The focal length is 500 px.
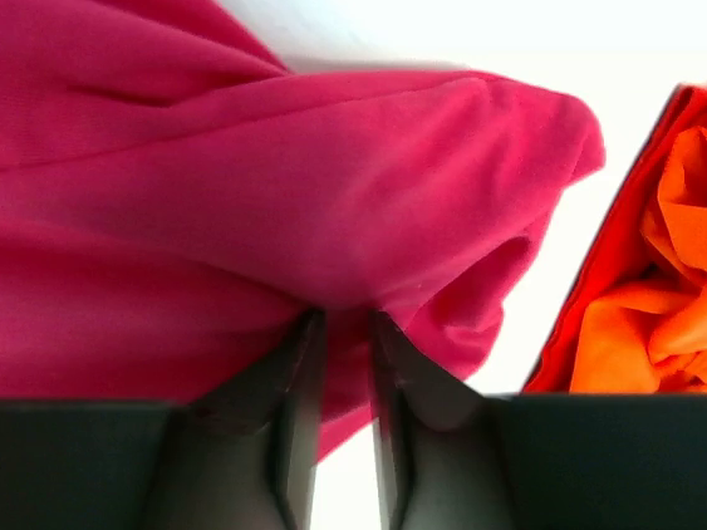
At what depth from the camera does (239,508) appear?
0.153ft

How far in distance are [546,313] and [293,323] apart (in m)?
0.157

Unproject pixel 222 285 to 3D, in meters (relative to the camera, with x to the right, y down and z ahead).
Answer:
(-0.033, 0.005, 0.125)

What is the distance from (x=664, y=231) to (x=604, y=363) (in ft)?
0.257

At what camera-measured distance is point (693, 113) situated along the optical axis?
20.1cm

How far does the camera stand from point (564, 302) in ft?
0.820

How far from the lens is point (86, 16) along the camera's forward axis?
8.9 centimetres

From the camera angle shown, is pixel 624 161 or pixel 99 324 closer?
pixel 99 324

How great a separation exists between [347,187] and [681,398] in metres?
0.092

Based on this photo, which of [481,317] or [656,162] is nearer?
[481,317]

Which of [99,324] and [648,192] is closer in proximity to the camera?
[99,324]

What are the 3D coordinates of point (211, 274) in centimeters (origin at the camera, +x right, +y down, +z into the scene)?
(-3.5, 0.2, 12.2)

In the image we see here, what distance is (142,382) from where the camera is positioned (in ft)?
0.421

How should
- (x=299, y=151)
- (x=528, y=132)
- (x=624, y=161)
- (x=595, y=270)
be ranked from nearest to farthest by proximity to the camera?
(x=299, y=151) → (x=528, y=132) → (x=624, y=161) → (x=595, y=270)

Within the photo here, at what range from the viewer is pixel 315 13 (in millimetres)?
102

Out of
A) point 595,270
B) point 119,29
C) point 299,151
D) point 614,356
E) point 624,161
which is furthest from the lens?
point 614,356

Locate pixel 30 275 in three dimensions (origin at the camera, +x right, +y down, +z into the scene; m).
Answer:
(-0.069, 0.002, 0.103)

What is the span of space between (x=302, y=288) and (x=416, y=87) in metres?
0.060

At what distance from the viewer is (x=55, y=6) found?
0.086m

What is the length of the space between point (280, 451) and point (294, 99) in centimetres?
8.2

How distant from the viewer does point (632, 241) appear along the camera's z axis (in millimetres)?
237

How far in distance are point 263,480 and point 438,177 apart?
0.099m

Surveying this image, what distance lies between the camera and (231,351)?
0.136 meters
